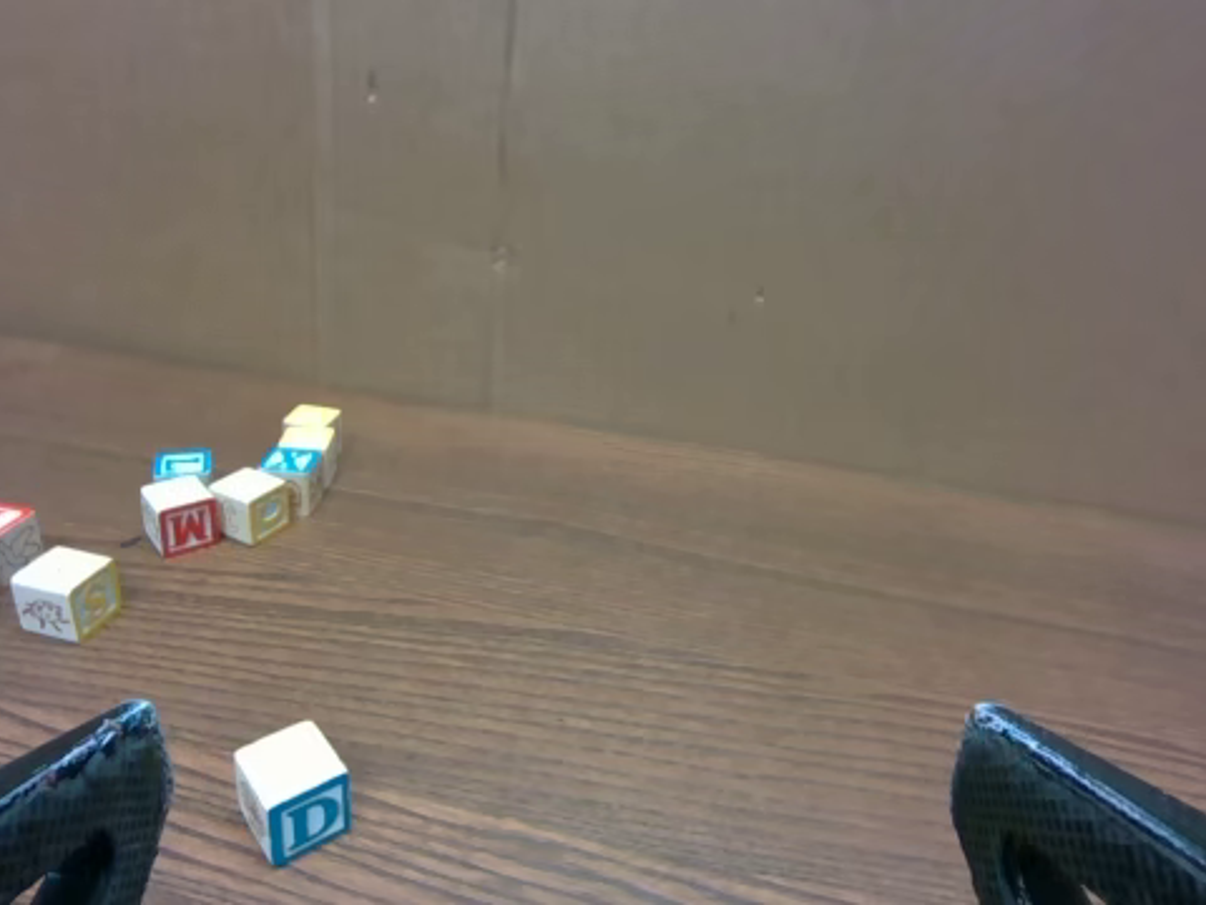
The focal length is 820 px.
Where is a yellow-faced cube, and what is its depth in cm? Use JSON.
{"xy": [252, 493], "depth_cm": 44.4}
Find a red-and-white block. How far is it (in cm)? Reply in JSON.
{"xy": [179, 501], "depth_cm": 43.1}
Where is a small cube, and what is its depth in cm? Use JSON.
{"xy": [292, 775], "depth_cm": 27.8}
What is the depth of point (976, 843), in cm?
9.0
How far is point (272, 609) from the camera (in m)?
0.406
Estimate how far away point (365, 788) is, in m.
0.313
